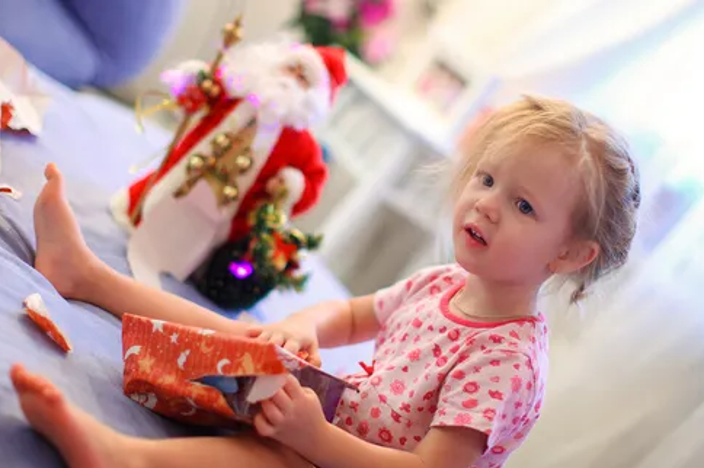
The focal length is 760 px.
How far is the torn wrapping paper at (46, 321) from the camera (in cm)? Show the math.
Opposite edges: (28, 295), (65, 353)
Real span ≈ 6.2 cm
Span in pixels = √((65 − 28)² + (353 − 295)²) = 69 px
Depth = focal length × real span ÷ span in pixels = 760 × 6.2 ÷ 69 = 68.3 cm
